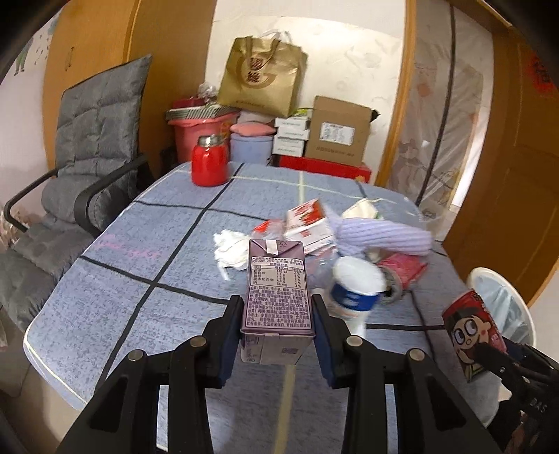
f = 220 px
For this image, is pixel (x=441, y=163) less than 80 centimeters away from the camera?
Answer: No
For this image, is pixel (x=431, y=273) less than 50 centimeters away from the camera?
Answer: Yes
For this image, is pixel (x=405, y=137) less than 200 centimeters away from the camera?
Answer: Yes
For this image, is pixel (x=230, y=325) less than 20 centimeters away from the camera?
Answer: Yes
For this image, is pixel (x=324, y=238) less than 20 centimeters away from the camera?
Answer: No
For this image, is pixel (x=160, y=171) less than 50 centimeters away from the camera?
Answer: No
